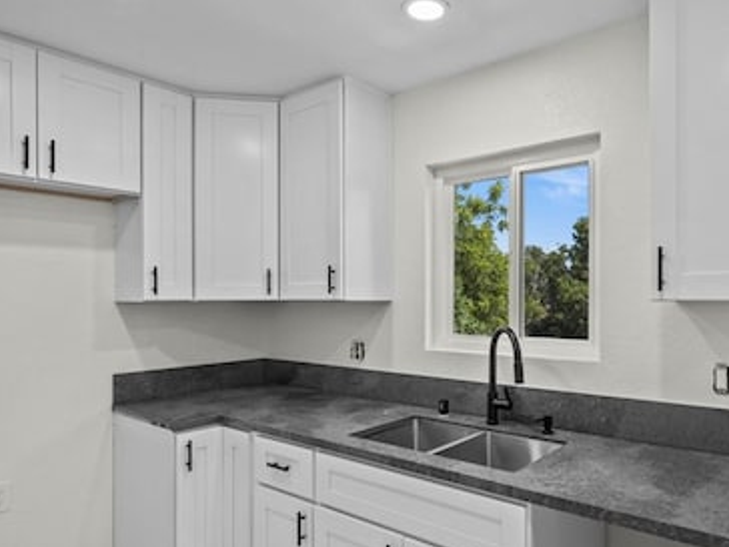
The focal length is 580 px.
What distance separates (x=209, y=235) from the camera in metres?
2.85

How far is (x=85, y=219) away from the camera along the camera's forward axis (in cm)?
282

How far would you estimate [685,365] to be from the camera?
1748mm

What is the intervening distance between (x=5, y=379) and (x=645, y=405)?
2.48 meters

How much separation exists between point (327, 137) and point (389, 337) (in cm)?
95

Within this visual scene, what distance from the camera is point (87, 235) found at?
282 cm

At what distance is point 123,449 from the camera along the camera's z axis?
2.76 m

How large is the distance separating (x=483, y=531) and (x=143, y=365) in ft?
6.44

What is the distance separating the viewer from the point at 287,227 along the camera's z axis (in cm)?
284

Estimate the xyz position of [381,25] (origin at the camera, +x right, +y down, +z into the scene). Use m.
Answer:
(0.07, -0.89, 2.11)

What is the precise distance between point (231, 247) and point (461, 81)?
131 cm

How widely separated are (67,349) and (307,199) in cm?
121

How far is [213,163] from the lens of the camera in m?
2.87

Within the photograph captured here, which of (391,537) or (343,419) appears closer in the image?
(391,537)

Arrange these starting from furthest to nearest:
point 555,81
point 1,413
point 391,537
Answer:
point 1,413
point 555,81
point 391,537

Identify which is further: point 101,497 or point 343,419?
point 101,497

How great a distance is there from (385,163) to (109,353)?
1.53m

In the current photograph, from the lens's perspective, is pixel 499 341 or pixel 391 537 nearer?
pixel 391 537

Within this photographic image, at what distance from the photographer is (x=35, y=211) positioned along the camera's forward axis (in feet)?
8.78

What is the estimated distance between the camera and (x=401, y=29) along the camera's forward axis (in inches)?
83.8

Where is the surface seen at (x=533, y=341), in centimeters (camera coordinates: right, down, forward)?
(70, 28, 227)

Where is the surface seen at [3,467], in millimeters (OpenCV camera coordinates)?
(-1409, 781, 2562)

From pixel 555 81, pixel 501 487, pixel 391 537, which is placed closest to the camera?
pixel 501 487
